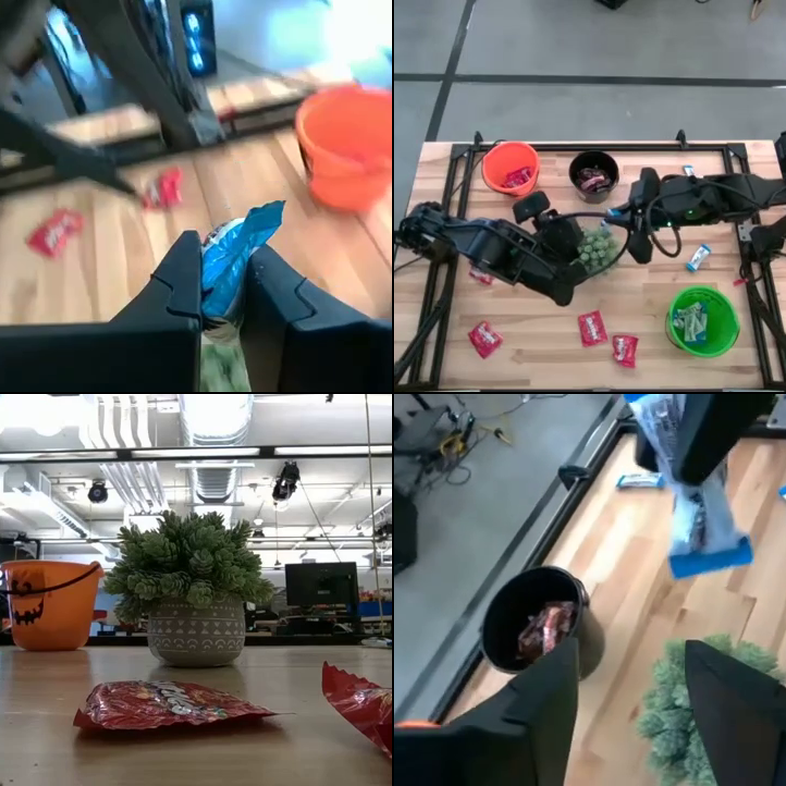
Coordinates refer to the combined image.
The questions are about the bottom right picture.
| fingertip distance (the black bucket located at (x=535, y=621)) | 399 millimetres |
